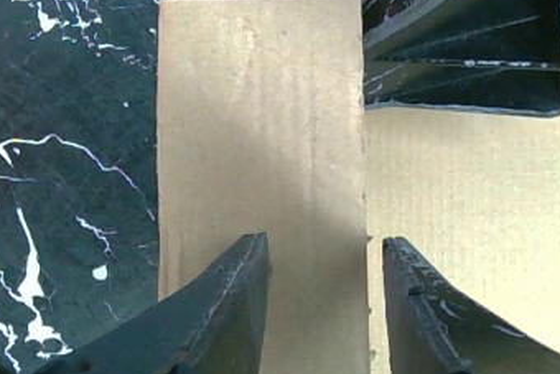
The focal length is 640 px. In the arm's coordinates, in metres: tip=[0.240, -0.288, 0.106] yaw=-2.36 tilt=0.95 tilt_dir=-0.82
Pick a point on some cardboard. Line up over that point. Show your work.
Cardboard: at (261, 152)
Spot straight below the gripper: (322, 248)
Offset right in the image ≈ -0.014 m
Offset up in the image ≈ 0.023 m
Image right, in the arm's axes = (cos(yaw), sin(yaw)) = (cos(-2.36), sin(-2.36)) = (-0.710, -0.704)
Image up, in the arm's axes = (-sin(yaw), cos(yaw)) = (0.704, -0.710)
Move = offset right * image right + offset up * image up = -0.014 * (-0.710, -0.704) + 0.023 * (0.704, -0.710) = (0.026, -0.006) m
New position = tip + move = (0.240, -0.288) + (0.026, -0.006) = (0.266, -0.294) m
Length of the move = sqrt(0.026^2 + (-0.006)^2) = 0.027 m
Lined up before moving (within 0.02 m)? 0.027 >= 0.02, so no
